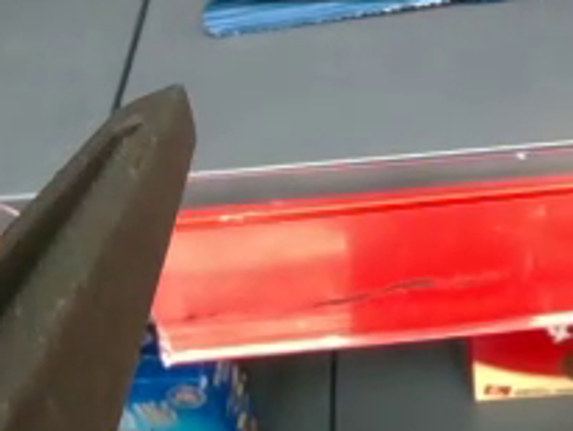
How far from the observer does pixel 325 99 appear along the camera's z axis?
0.257 meters

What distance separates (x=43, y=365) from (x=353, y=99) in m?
0.177

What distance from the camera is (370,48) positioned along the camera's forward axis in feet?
0.886

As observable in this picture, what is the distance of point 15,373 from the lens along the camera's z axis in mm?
87

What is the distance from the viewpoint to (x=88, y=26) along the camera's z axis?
300 mm

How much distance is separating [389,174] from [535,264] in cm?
4.5

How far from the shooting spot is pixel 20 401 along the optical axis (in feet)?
0.277

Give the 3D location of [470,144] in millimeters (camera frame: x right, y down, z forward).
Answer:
(48, -18, 233)

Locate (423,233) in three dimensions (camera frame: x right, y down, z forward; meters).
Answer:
(0.036, 0.005, 0.234)

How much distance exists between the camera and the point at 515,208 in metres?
0.228

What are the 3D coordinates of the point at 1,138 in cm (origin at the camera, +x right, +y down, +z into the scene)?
(-7.5, -2.1, 26.8)

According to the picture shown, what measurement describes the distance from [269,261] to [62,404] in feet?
0.494

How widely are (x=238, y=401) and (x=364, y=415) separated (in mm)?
102

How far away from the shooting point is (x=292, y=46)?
0.909 feet

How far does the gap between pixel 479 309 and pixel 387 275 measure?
0.027 m

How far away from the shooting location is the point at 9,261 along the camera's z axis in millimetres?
98

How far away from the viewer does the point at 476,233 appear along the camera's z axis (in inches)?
9.16

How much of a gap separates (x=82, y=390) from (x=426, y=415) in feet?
1.948
